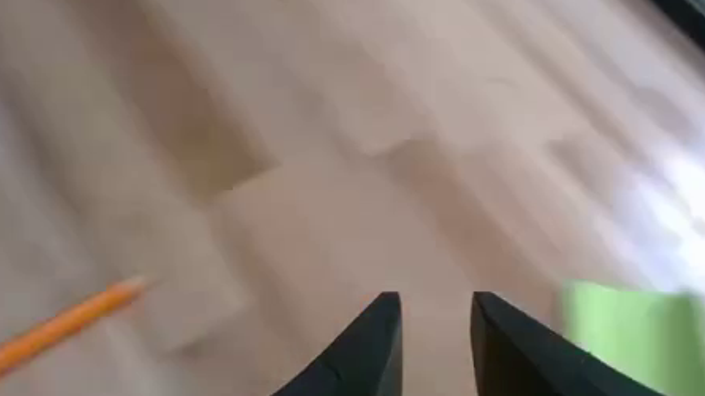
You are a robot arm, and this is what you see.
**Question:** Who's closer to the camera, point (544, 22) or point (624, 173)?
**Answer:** Point (624, 173).

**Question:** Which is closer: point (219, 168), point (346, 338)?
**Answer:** Point (346, 338).

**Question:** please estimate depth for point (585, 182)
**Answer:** Around 10.8in.

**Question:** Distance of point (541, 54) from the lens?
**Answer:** Around 12.5in.

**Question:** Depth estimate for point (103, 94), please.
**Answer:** Around 9.5in.

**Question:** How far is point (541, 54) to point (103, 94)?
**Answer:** Around 9.7in.

